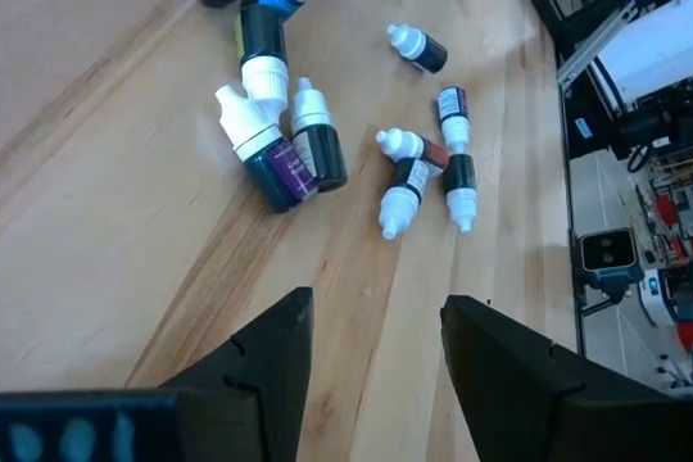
Prompt: With respect to the picture, does the small dark food coloring bottle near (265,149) head down or up to reach the white cap near (265,71)?
Response: up

Prompt: Should the gripper translate right or left in the image frame to increase separation from the white cap near (265,71)?
Response: right

Prompt: How should the gripper move laterally to line up with the small dark food coloring bottle: to the right or to the left?
Response: left

Prompt: Is it true that advancing the gripper 7 cm would make its fingertips overshoot the white cap near (265,71)?
Response: yes

